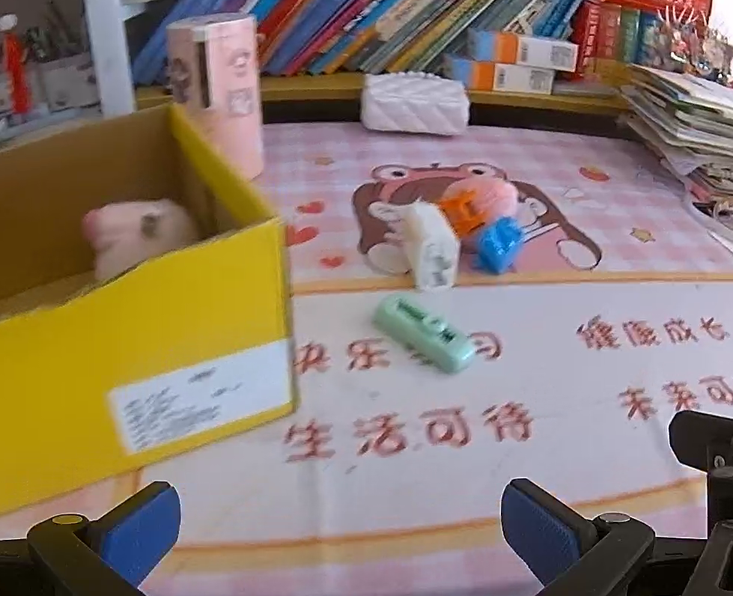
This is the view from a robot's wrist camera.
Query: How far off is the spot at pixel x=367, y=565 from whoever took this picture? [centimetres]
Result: 22.7
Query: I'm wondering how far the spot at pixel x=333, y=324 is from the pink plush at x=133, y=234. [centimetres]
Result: 13.9
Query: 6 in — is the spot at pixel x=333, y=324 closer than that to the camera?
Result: no
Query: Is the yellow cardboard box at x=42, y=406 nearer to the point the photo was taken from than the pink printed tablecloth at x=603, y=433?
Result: yes
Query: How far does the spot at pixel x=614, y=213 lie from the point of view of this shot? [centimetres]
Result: 52.1
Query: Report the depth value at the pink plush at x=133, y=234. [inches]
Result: 12.1
